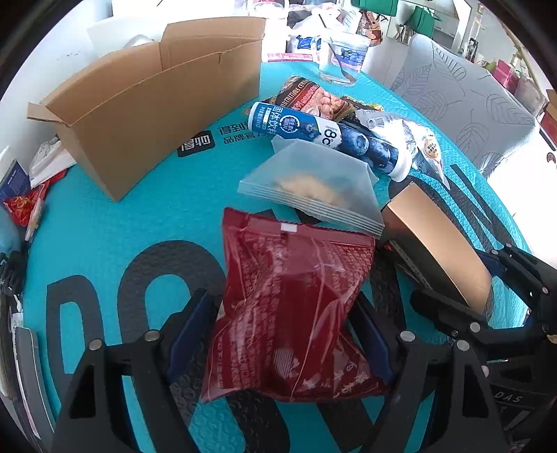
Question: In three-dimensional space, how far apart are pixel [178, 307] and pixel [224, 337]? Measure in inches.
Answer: 2 inches

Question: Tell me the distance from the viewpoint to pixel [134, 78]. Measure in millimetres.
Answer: 178 millimetres

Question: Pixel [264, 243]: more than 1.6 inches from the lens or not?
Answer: yes

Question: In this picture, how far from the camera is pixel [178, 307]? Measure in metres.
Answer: 0.11 metres

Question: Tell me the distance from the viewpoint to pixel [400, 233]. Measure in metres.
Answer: 0.12 metres

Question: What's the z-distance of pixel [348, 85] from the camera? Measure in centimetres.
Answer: 30 centimetres

